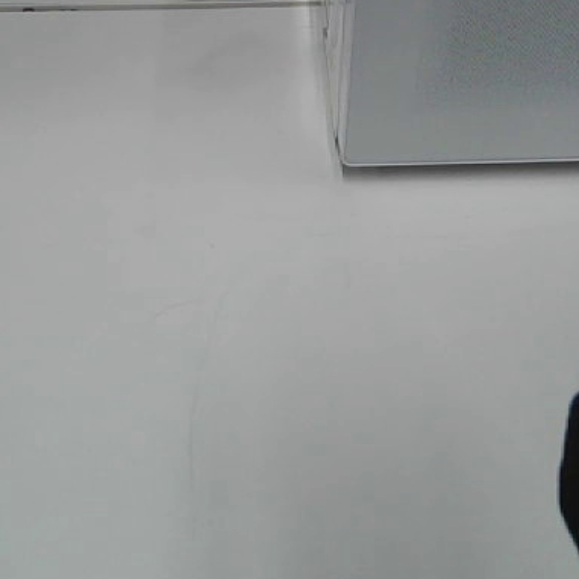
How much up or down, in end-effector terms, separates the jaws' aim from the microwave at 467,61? 3.9 centimeters up
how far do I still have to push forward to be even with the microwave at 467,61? Around 38.1 centimeters
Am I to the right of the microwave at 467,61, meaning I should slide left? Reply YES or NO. NO
